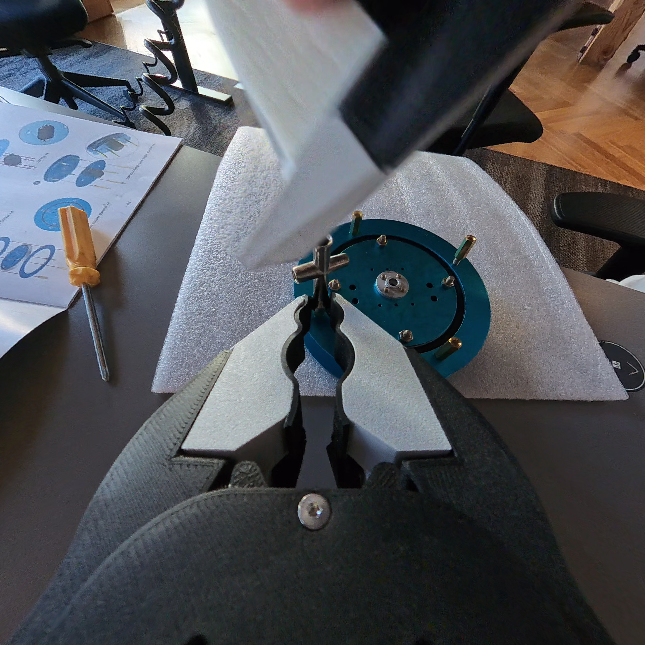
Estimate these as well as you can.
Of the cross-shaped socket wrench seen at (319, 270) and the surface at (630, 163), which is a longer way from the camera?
the surface at (630, 163)
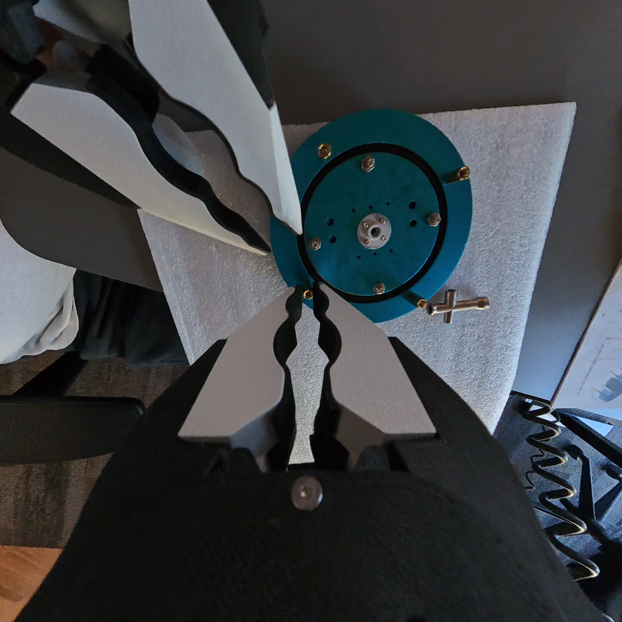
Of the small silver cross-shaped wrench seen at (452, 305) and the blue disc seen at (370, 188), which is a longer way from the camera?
the small silver cross-shaped wrench
